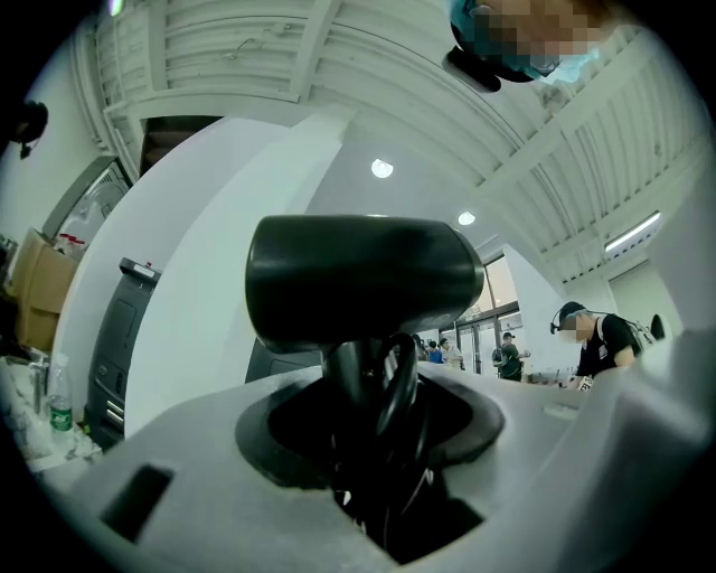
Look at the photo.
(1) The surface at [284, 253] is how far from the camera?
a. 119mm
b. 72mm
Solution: b
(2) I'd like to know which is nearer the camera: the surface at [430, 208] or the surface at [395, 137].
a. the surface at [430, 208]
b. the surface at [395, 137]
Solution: b
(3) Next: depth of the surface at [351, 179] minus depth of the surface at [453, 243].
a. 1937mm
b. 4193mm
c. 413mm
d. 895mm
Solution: b
